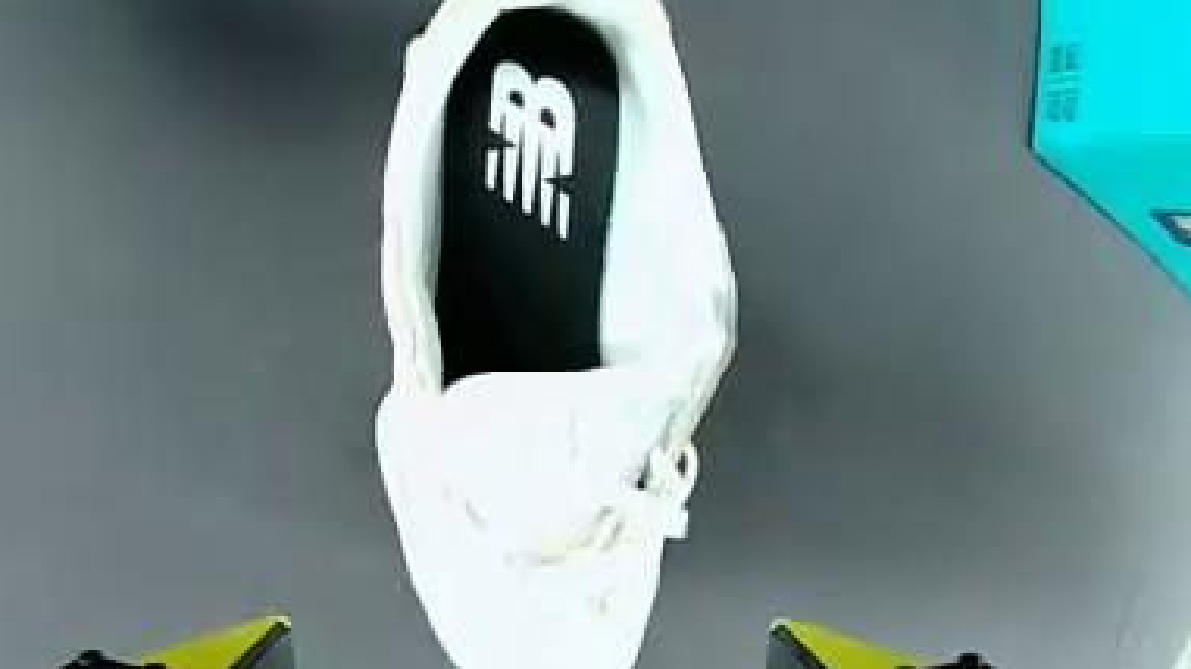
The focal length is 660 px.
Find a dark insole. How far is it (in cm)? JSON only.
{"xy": [536, 104], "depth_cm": 20.6}
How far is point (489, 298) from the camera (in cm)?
22.2
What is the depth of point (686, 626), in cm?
30.4
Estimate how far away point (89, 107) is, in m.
0.220
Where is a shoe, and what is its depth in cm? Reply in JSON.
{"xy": [557, 276], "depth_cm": 22.1}
